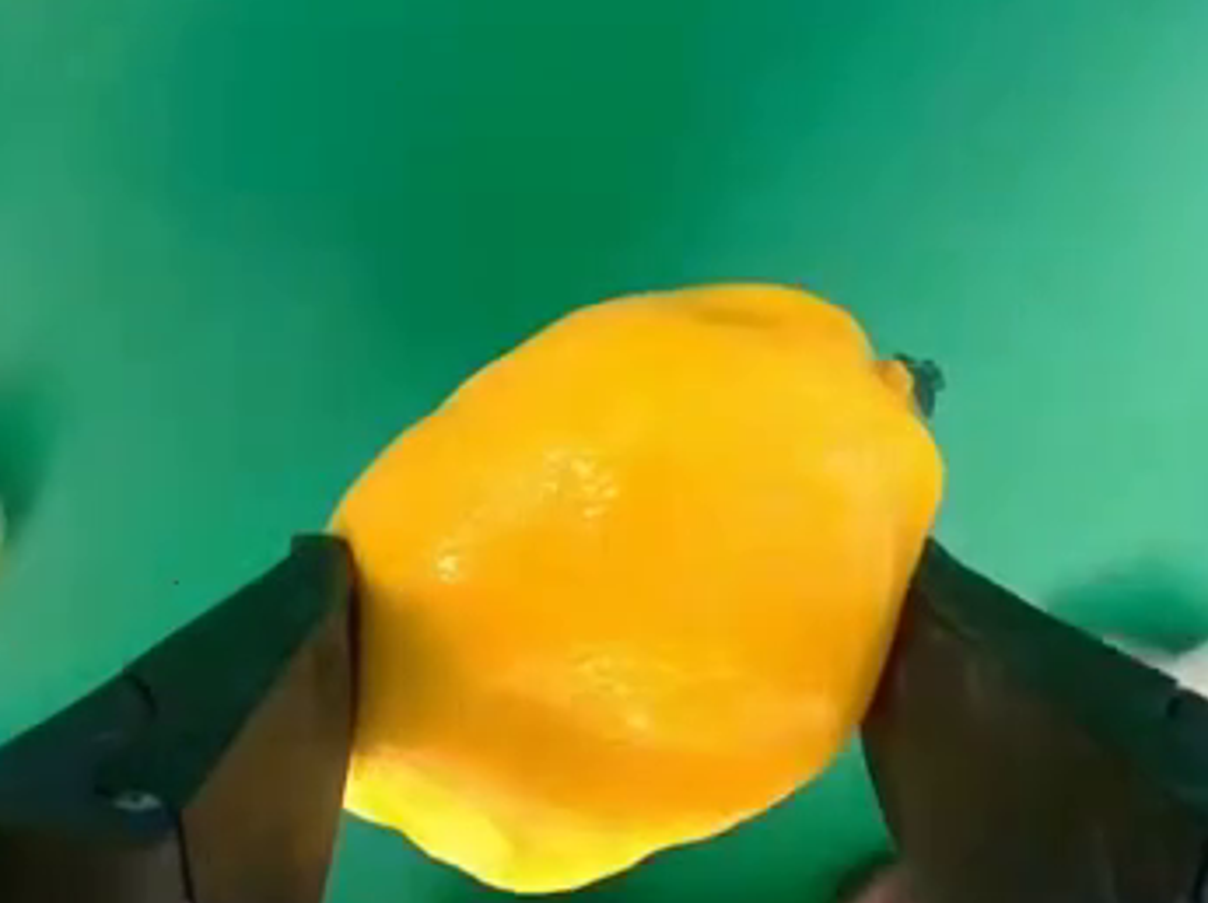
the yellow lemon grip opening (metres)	0.043
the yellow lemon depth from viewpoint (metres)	0.087
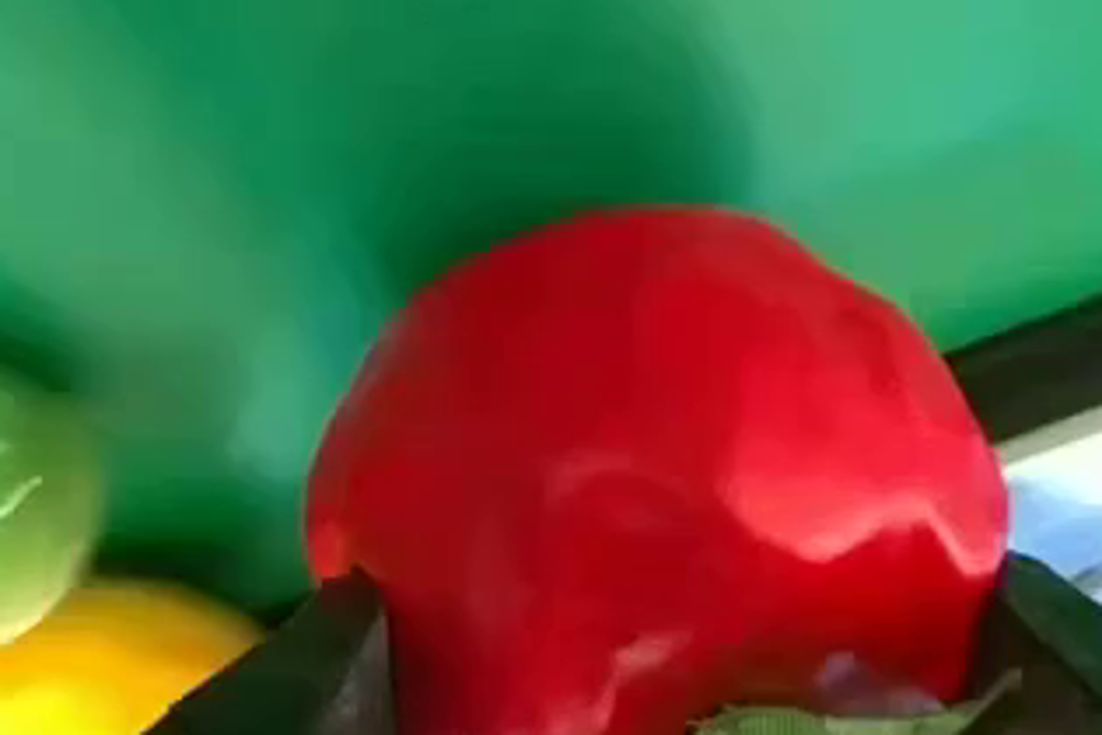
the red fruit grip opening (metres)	0.063
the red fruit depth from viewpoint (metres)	0.088
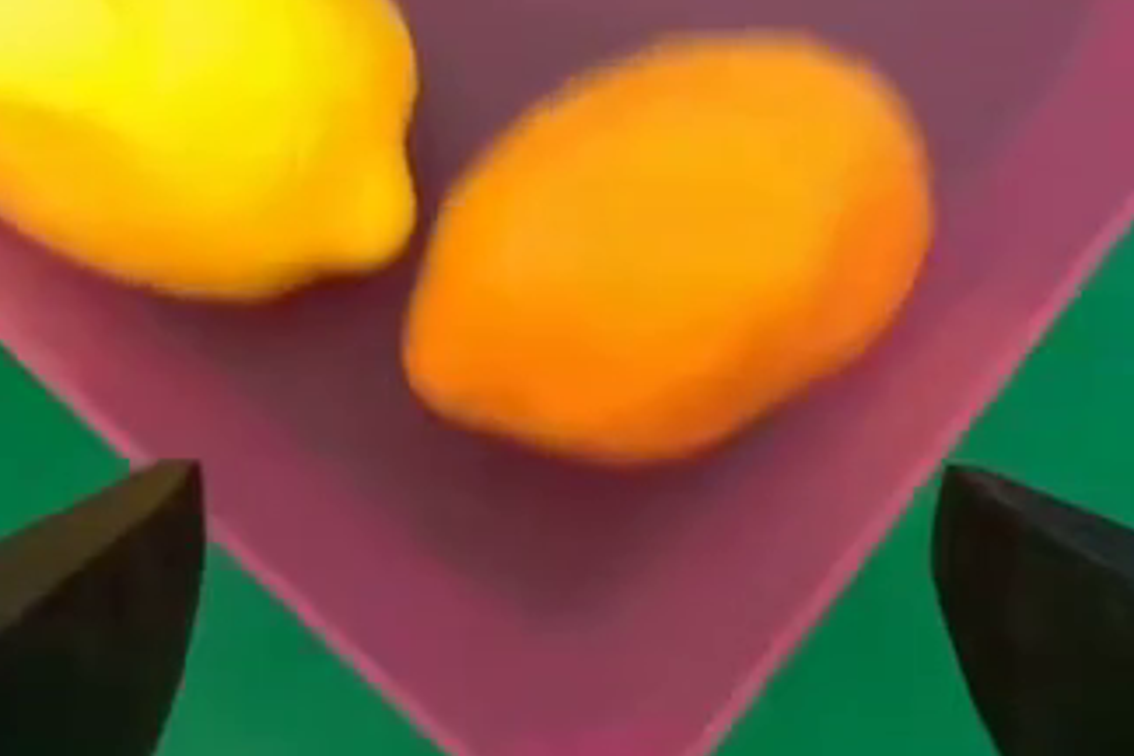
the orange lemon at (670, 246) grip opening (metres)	0.056
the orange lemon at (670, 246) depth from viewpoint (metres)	0.153
